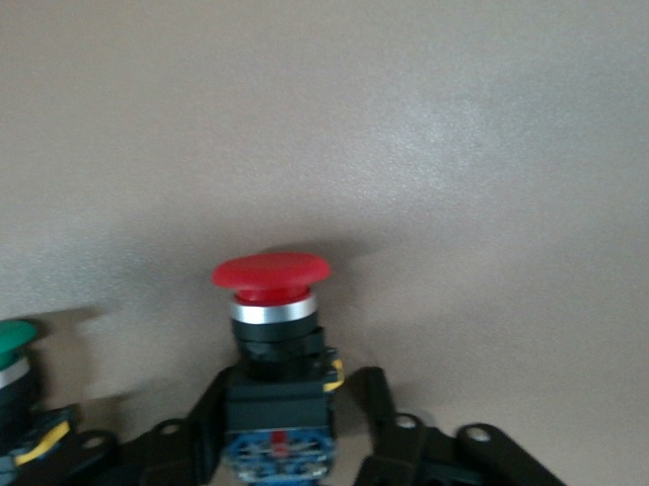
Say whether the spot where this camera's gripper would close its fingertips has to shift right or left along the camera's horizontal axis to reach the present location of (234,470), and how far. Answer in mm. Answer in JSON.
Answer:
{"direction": "left", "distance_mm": 20}

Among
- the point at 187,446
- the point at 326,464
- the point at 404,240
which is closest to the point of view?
the point at 187,446

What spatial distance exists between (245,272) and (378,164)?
6.4 centimetres

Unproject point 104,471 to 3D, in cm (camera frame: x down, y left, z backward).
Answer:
(5.9, 5.7, -10.0)

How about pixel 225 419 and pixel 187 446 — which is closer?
pixel 187 446

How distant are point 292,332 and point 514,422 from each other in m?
0.101

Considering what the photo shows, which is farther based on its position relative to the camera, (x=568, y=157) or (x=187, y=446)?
(x=568, y=157)

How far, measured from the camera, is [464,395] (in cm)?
15.7

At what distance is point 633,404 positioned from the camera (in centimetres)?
15.7

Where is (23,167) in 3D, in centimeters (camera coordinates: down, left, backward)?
(-3.0, 11.6, -14.9)

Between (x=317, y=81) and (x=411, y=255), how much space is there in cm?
7.5

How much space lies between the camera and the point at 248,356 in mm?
132

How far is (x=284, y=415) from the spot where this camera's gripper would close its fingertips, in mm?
36

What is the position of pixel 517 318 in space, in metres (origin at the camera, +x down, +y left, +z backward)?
(0.029, -0.075, -0.154)

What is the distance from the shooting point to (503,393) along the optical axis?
15.6 centimetres

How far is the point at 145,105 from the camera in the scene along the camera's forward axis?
14.6 cm

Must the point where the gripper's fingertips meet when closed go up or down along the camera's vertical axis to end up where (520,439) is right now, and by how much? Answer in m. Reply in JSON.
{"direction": "down", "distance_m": 0.020}

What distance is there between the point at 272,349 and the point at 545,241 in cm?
11.1

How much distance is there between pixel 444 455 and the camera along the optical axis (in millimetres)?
106

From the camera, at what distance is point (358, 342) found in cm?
15.5

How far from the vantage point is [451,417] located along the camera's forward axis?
15.8 centimetres

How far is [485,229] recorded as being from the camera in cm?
15.1

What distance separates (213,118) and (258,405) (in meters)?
0.104

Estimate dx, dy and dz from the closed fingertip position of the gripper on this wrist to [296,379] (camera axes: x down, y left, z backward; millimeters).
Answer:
(-15, -1, 33)

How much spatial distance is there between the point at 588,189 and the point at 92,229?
0.192m

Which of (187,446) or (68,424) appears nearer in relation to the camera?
(187,446)

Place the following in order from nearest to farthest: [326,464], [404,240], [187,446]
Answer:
[187,446] → [326,464] → [404,240]
